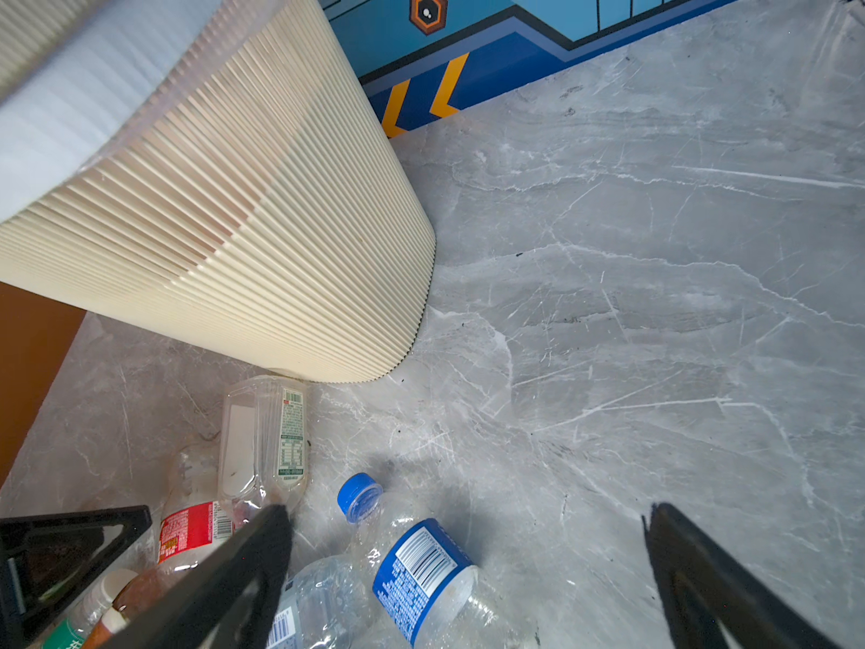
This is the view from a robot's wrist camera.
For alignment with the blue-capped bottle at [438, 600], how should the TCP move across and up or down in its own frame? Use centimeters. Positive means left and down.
(1.5, 14.8)
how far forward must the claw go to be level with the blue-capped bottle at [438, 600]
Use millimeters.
58
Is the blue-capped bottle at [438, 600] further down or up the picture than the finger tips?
down
